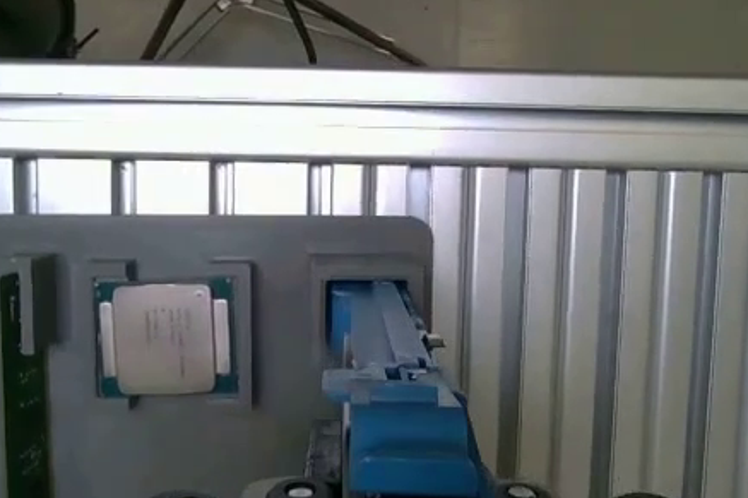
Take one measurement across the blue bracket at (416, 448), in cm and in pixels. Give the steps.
True size ≈ 2.2 cm
Edges: (346, 459), (473, 441)
Size in the image = √((473 − 346)² + (459 − 441)²) = 128 px
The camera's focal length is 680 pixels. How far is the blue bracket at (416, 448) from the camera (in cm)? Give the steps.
Distance from the camera = focal length × true size ÷ size in the image = 680 × 2.2 ÷ 128 = 11.7 cm
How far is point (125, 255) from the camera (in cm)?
26.4
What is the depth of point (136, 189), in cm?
27.0
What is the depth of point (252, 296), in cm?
26.5
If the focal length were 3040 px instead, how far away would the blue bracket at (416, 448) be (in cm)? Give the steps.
Distance from the camera = focal length × true size ÷ size in the image = 3040 × 2.2 ÷ 128 = 52.3 cm
